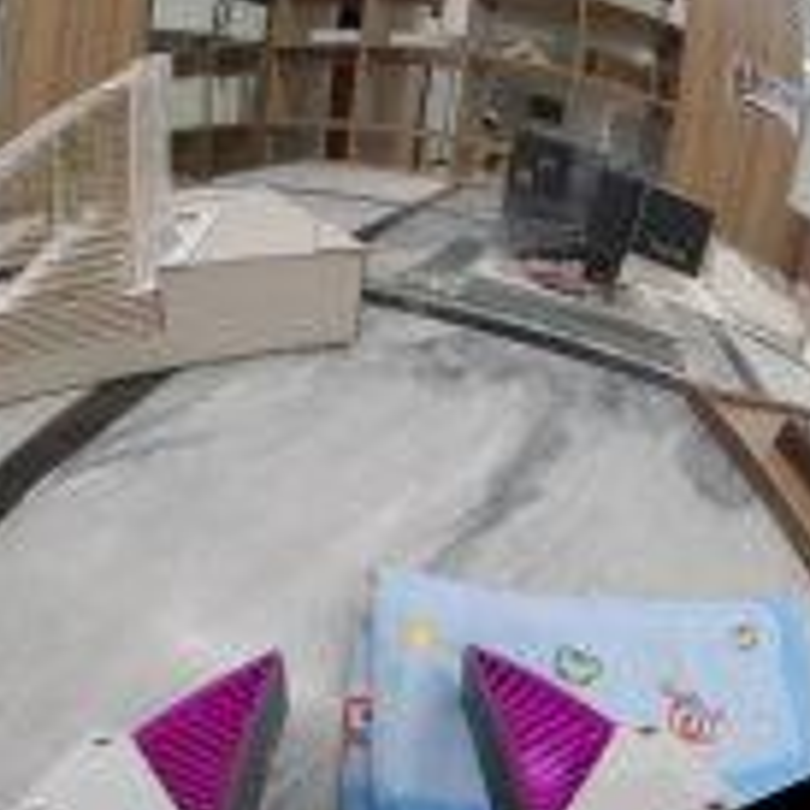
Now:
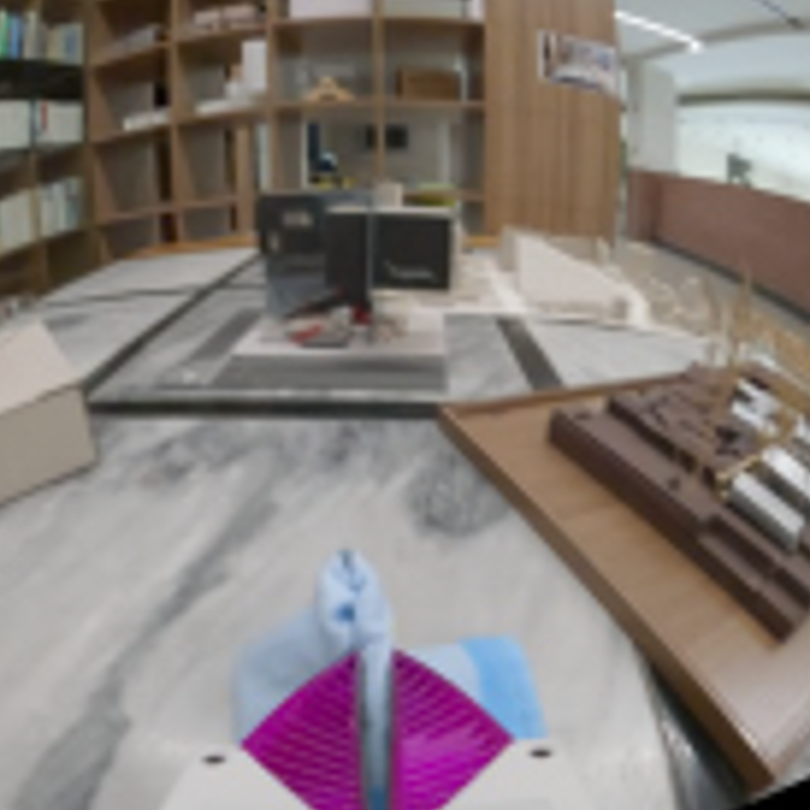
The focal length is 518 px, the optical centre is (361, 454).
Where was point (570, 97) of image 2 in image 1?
[754, 123]
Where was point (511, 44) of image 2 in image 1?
[707, 57]
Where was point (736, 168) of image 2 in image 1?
out of view
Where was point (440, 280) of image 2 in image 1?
[690, 265]
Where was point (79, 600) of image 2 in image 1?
[367, 484]
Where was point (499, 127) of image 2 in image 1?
[685, 131]
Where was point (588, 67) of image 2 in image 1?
[773, 101]
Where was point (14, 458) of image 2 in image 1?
[267, 311]
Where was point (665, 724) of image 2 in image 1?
out of view
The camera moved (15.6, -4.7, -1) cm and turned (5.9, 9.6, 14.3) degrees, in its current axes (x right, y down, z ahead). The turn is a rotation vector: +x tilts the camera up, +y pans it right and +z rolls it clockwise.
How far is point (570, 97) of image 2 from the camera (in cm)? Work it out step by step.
Match in image 1: (754, 123)
Lens distortion: too large to triangulate
Depth ≈ 198.0 cm
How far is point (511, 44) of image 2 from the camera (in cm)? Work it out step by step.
Match in image 1: (707, 57)
Lens distortion: too large to triangulate
Depth ≈ 187.1 cm
